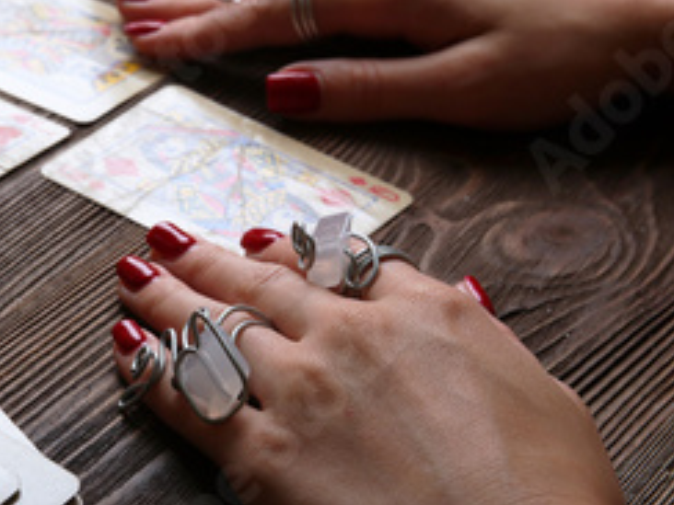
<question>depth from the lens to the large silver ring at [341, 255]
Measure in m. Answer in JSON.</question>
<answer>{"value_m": 0.589}</answer>
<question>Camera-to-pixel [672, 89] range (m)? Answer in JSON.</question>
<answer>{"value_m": 0.700}</answer>
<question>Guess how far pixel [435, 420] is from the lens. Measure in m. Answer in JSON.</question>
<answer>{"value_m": 0.549}</answer>
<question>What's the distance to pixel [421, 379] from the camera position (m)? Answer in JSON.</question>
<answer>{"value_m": 0.557}</answer>
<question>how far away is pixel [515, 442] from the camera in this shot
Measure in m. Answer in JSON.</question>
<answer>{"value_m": 0.546}</answer>
